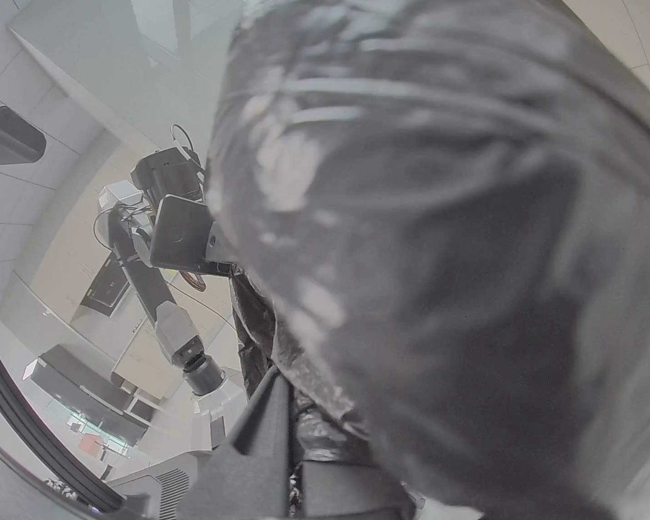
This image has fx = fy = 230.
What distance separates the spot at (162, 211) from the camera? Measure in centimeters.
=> 12.9 cm
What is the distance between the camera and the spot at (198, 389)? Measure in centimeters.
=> 43.8 cm
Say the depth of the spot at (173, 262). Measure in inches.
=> 5.4 in
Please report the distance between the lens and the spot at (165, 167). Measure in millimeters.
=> 191 mm
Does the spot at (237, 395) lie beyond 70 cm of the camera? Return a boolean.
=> False
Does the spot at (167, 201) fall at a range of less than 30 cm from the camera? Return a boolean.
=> True
